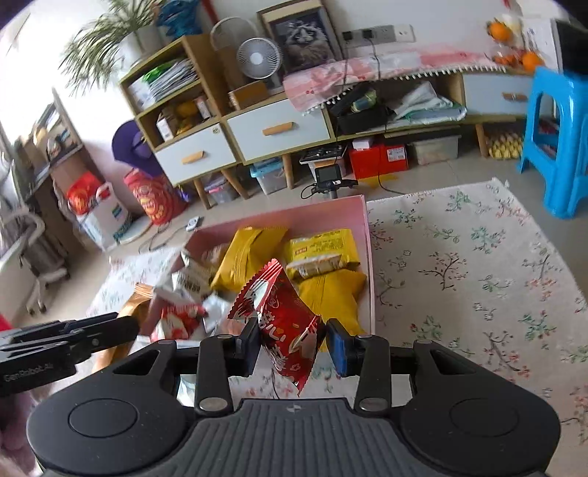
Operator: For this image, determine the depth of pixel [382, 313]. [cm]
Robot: Approximately 24.7 cm.
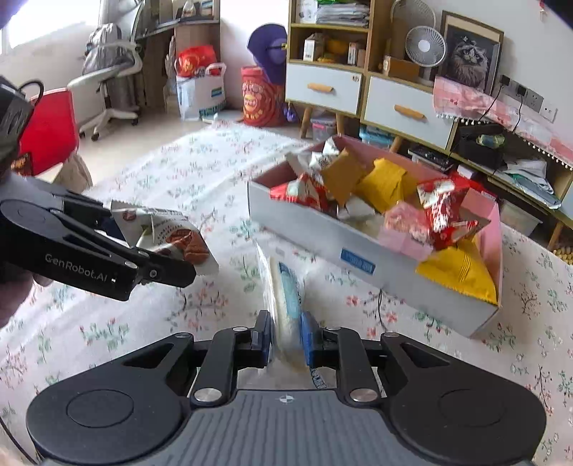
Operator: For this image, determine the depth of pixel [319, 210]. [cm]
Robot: Approximately 23.0 cm.
